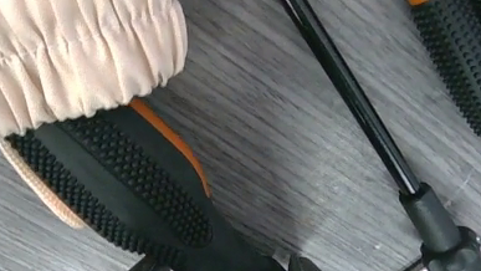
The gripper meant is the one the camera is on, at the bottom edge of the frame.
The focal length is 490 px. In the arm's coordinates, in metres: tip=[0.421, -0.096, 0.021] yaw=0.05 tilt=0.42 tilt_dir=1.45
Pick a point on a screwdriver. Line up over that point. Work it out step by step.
Screwdriver: pixel (458, 44)
Where the gripper would land: (225, 264)
Gap right in the picture: about 0.054 m
Gap up in the picture: about 0.066 m
Picture right, in the arm's axes = (cos(yaw), sin(yaw)) = (cos(0.05), sin(0.05)) = (0.999, 0.050)
Picture up, in the arm's axes = (-sin(yaw), cos(yaw)) = (-0.050, 0.999)
Move = gap right * picture right + gap up * picture up = 0.054 * (0.999, 0.050) + 0.066 * (-0.050, 0.999) = (0.051, 0.069) m
Goal = tip + move = (0.421, -0.096) + (0.051, 0.069) = (0.472, -0.027) m
Distance to move = sqrt(0.051^2 + 0.069^2) = 0.086 m
Lined up before the move (within 0.02 m)? 0.086 >= 0.02, so no
